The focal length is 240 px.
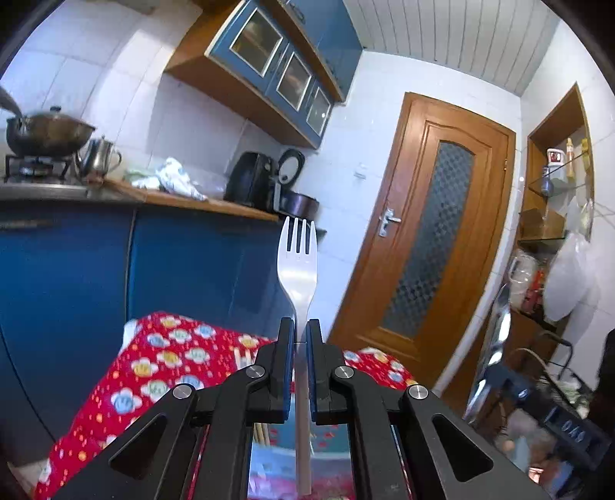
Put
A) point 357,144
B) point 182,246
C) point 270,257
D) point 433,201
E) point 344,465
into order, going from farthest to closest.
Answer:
point 357,144 > point 433,201 > point 270,257 > point 182,246 > point 344,465

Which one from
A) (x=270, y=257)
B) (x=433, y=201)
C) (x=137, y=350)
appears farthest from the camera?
(x=433, y=201)

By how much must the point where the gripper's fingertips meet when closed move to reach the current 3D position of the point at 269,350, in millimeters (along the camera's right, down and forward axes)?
(-14, 3, -33)

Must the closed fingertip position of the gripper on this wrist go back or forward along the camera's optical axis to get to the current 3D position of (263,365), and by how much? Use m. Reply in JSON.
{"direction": "back", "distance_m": 0.044}

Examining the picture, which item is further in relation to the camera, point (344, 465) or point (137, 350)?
point (137, 350)

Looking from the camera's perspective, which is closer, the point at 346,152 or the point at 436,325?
the point at 436,325

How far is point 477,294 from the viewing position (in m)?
1.183

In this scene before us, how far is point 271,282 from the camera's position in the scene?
1196 millimetres

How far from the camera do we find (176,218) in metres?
0.551

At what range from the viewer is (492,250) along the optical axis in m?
1.126

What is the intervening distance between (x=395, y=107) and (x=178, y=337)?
1.752 meters

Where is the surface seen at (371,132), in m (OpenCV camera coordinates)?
(0.470, -0.881, 1.384)

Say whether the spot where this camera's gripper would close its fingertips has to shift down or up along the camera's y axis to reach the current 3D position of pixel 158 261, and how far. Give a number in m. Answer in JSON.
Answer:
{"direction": "up", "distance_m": 0.039}

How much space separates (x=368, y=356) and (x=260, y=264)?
657 mm

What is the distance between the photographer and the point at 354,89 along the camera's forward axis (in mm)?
1386

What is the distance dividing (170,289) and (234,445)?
2.209ft

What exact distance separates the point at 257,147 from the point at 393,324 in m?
1.449

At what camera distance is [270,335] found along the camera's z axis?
4.745 feet

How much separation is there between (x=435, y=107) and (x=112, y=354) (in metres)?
2.056

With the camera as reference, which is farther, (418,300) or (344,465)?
(418,300)

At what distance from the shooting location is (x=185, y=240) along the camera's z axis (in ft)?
1.988

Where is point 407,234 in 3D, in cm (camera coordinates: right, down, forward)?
(63.5, -17.5, 133.5)

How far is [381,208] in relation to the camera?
4.552 ft

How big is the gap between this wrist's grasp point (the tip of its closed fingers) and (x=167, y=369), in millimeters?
277

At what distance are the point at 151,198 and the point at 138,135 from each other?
1.915 ft

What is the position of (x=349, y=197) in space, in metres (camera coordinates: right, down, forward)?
(0.308, -0.426, 1.487)

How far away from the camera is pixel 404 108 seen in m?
1.251
